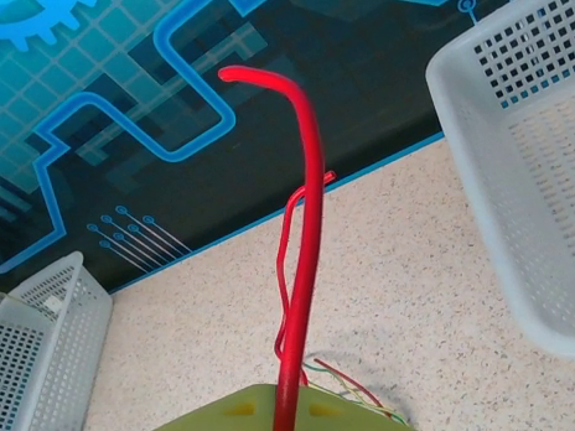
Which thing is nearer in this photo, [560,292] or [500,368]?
[560,292]

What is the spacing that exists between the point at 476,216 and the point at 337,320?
0.214 m

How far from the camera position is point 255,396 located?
0.272 ft

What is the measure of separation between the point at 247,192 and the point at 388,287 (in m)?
0.273

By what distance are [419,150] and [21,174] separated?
0.549 m

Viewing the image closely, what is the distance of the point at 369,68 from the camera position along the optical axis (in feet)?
1.798

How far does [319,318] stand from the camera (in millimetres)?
545

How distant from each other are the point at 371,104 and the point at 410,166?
0.289 feet

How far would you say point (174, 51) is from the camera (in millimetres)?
538

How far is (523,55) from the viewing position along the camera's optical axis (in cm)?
49.2

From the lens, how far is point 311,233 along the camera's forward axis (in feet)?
0.237

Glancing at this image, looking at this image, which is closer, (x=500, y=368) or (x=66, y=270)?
(x=500, y=368)

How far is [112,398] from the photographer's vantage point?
698 mm

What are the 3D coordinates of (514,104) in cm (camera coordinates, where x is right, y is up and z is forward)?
(24.1, 11.7, 52.0)

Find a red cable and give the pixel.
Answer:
[306,250]

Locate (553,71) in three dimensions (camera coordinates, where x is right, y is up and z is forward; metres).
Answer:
(0.269, 0.146, 0.498)

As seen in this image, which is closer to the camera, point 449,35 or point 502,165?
point 502,165

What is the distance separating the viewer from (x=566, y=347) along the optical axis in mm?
282
